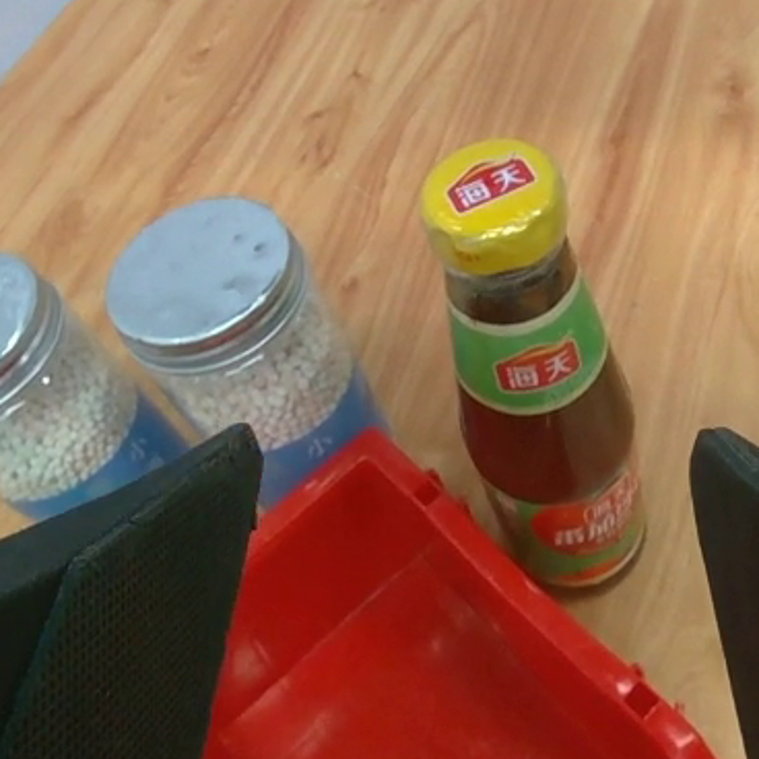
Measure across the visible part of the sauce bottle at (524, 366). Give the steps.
Physical span: about 4.2 cm
Edge pixels: (458, 383), (608, 345)
Span in pixels = sqrt((608 - 458)^2 + (383 - 345)^2) = 155 px
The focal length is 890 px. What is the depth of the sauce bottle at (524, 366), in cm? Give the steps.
Distance = focal length * physical span / span in pixels = 890 * 4.2 / 155 = 24.1 cm
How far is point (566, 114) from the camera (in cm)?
49.4
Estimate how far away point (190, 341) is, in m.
0.243
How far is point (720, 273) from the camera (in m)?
0.408
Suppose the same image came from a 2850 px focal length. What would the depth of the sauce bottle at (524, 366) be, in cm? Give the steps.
Distance = focal length * physical span / span in pixels = 2850 * 4.2 / 155 = 77.2 cm
